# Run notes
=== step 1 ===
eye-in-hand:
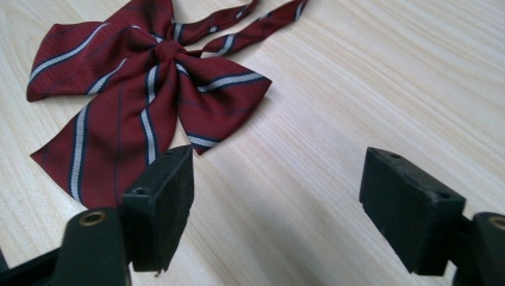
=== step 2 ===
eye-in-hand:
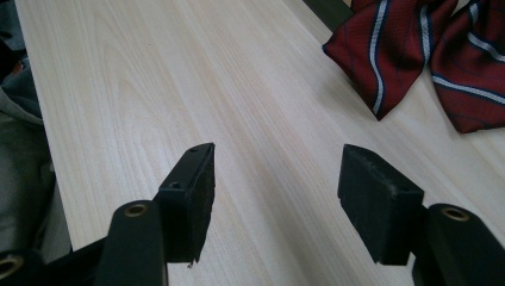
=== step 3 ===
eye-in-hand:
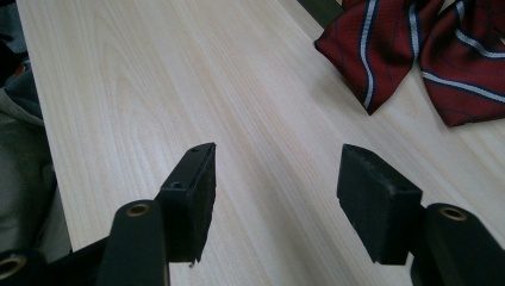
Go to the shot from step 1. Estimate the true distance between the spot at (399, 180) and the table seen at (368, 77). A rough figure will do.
Around 11 centimeters

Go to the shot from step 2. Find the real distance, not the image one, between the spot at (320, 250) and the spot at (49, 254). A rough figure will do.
Around 25 centimeters

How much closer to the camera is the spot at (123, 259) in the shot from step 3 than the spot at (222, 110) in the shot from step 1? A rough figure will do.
10 centimeters

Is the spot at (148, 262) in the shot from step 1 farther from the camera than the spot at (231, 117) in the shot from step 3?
No

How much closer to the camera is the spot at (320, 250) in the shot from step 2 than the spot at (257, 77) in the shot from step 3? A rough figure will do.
5 centimeters

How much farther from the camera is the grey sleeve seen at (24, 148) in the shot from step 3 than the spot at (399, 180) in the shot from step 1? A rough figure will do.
18 centimeters

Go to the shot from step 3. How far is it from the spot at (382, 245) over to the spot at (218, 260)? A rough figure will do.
Around 11 centimeters

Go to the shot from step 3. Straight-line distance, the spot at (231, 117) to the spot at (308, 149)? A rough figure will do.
Around 6 centimeters

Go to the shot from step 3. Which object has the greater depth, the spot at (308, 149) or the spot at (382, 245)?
The spot at (308, 149)

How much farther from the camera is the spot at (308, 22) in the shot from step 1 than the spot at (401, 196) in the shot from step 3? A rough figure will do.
11 centimeters

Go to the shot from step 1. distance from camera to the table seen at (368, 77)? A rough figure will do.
Around 16 centimeters

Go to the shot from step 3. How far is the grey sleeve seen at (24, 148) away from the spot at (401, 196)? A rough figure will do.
Around 33 centimeters

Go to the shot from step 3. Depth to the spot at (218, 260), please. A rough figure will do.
Around 16 centimeters

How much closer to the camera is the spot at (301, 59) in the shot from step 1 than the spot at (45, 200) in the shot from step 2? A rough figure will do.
8 centimeters

